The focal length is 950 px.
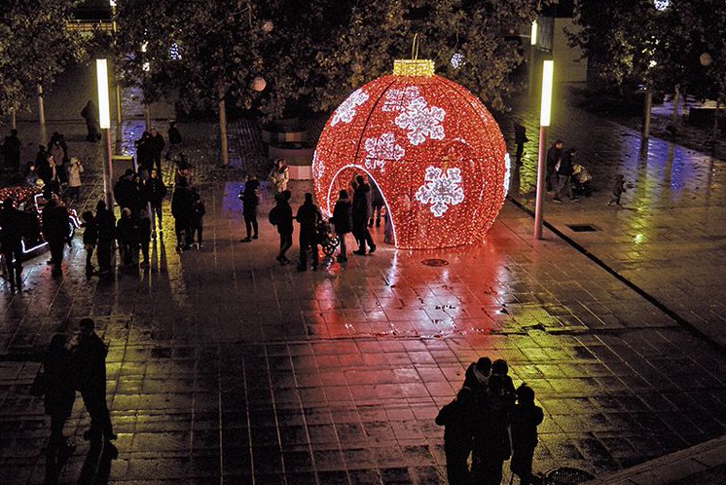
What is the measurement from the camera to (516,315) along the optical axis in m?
14.0

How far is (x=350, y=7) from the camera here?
25.6 m

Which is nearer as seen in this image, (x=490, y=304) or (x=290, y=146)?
(x=490, y=304)

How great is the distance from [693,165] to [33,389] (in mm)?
21657

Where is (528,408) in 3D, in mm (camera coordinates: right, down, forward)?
(1480, 1481, 8547)

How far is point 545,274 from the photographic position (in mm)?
16084

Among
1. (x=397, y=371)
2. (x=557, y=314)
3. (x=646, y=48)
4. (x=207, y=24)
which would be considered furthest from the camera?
(x=646, y=48)

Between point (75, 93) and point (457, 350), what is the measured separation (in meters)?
27.9

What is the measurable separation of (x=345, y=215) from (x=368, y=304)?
7.79ft

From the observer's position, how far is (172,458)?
955 centimetres

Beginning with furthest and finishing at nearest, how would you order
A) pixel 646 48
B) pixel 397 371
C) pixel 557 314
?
pixel 646 48, pixel 557 314, pixel 397 371

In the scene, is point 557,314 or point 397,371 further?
point 557,314

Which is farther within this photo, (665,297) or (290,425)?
(665,297)

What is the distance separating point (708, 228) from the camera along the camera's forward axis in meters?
19.4

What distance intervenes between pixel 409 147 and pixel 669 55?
16.1 meters

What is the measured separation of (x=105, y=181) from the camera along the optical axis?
54.0 ft

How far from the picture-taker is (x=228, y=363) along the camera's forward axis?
12.0m

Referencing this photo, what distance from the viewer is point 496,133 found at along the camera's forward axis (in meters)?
17.9

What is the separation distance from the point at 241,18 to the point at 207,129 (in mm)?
8142

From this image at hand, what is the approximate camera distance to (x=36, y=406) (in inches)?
422

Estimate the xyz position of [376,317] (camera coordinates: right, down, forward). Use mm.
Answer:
(189, 1084, 13845)

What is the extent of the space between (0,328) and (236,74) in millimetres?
13378

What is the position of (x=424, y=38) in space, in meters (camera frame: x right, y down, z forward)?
(1.63, -5.40, 25.09)
